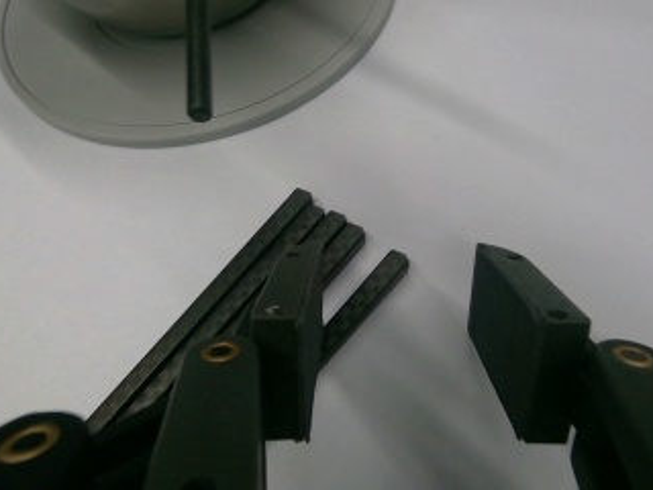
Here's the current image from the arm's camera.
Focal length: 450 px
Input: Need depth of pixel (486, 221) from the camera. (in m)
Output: Pixel (486, 221) sits about 0.125 metres away.
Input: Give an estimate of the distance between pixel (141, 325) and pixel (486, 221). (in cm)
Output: Around 10.1 centimetres.
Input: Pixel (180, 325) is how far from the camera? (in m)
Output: 0.119 metres.
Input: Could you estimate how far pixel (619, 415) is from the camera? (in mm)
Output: About 53 millimetres.
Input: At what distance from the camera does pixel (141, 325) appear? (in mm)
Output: Around 126 millimetres.
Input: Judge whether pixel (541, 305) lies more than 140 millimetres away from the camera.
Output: nope
